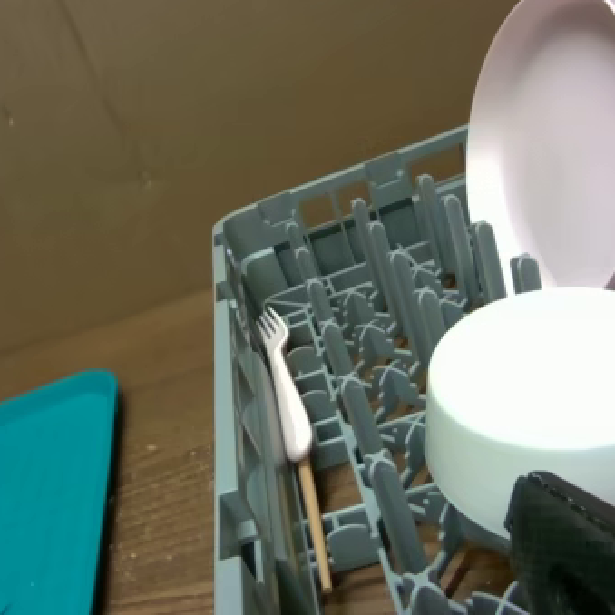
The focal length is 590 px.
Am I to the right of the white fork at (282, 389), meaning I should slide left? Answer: nope
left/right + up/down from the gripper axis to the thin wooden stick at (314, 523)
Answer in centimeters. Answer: The gripper should go 4.0 centimeters to the right and 15.8 centimeters down.
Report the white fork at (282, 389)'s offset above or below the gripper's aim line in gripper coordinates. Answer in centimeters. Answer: For the arm to point straight at the white fork at (282, 389), its up/down shift in the gripper frame is 14.2 centimeters down.
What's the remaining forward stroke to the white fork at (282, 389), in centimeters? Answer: About 23.9 centimeters, forward only.
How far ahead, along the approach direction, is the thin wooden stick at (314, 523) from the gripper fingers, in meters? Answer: 0.146 meters ahead.
